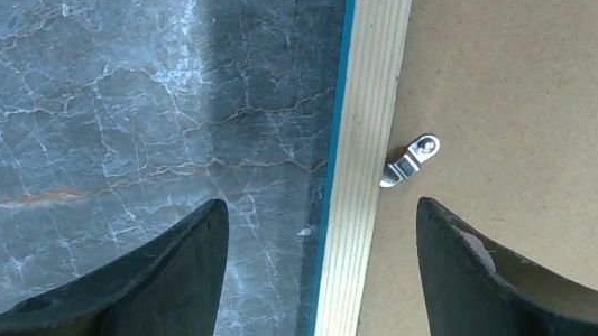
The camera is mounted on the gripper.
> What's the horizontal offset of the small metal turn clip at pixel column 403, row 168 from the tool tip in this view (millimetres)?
With respect to the gripper tips, the lateral displacement of the small metal turn clip at pixel column 403, row 168 is 29 millimetres to the right.
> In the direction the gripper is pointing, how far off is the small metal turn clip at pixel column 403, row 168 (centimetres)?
Along the gripper's pointing direction, the small metal turn clip at pixel column 403, row 168 lies ahead of the fingertips by 2.2 centimetres.
